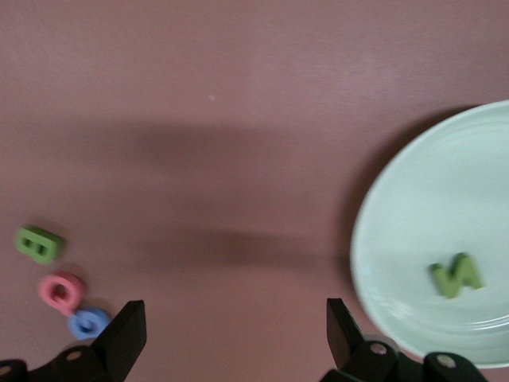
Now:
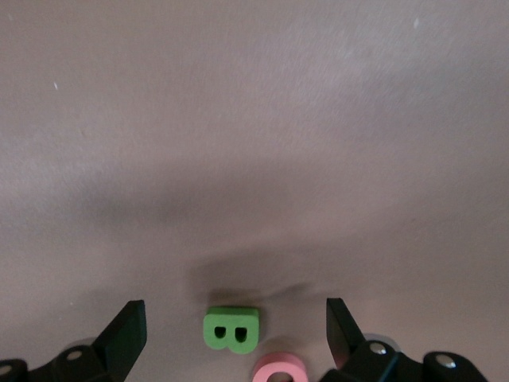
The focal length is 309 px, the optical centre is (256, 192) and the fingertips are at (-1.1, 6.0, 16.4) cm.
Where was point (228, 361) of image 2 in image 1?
[32, 265]
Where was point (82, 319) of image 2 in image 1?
out of view
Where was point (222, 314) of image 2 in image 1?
[32, 232]
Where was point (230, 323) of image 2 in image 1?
[36, 240]
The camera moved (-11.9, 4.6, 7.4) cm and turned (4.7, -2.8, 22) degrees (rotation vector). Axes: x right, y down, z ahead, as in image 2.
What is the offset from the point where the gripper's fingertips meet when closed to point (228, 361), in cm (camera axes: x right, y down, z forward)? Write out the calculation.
Same point in image 1: (32, 265)
Lens distortion: small
With the camera's turn undone = (32, 265) rotated by (-4.7, 2.8, -22) degrees = (95, 366)
Disparity in x = 95 − 228 = -133 px
Pixels from centre = 95 − 256 = -161 px
Depth = (focal length × move right − pixels from centre × move ahead) ÷ disparity = (309 × (-11.9) − (-161) × 7.4) ÷ (-133) = (-3677.1 − (-1191.4)) ÷ (-133) = -2485.7 ÷ (-133) = 18.7 cm
Right of the camera ≈ -1.7 cm
Down from the camera ≈ 10.4 cm
From the fingertips = (right, down, depth) − fingertips = (-1.7, 10.4, 18.7) − (-1.1, 6.0, 16.4) = (-0.6, 4.4, 2.3) cm
Would the fingertips close on that exact spot? no
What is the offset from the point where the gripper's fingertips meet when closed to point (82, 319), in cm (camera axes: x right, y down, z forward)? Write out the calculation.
Same point in image 1: out of view, so can't triangulate
Estimated depth ≈ 17.9 cm
Right of the camera ≈ -10.2 cm
Down from the camera ≈ 7.5 cm
From the fingertips = (right, down, depth) − fingertips = (-10.2, 7.5, 17.9) − (-1.1, 6.0, 16.4) = (-9.1, 1.5, 1.5) cm
Would the fingertips close on that exact spot? no
